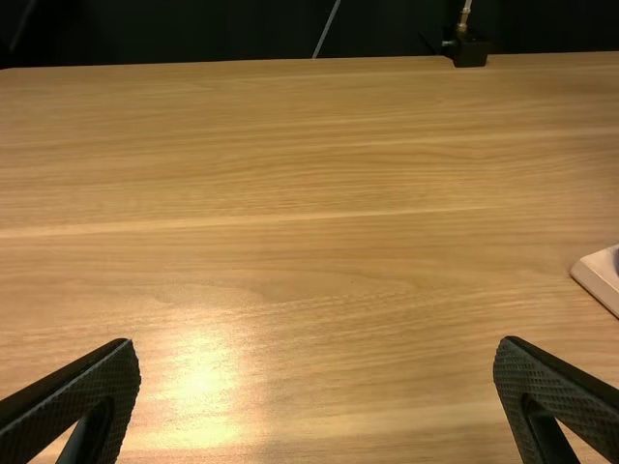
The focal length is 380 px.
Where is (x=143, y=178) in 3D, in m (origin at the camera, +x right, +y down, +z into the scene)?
(-0.157, -0.048, 0.349)

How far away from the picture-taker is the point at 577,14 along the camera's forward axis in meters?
0.60

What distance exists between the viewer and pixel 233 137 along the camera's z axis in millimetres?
401

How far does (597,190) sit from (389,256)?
0.21m

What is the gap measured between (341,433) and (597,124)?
44.8 centimetres

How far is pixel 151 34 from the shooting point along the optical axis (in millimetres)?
562

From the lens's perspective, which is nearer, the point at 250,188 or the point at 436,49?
the point at 250,188

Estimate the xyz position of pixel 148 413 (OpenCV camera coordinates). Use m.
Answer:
(-0.087, 0.097, 0.198)

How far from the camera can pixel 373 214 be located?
31.4 centimetres

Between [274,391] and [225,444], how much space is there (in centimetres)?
3.5

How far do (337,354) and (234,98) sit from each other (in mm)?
359

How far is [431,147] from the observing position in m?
0.39

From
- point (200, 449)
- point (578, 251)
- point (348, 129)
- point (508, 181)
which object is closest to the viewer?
point (200, 449)

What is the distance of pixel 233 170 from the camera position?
14.06 inches

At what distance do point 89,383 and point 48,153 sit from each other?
15.78 inches

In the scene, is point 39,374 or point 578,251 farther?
point 578,251

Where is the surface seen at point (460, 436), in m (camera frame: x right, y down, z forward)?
(0.075, 0.105, 0.190)

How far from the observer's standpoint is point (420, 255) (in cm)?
28.0

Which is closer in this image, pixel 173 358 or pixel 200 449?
pixel 200 449

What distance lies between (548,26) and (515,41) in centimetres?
5.7

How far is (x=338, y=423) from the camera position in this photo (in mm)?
195

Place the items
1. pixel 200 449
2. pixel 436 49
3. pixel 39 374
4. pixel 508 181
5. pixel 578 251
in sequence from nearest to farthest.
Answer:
pixel 200 449, pixel 39 374, pixel 578 251, pixel 508 181, pixel 436 49

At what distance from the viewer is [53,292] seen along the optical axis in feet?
0.84
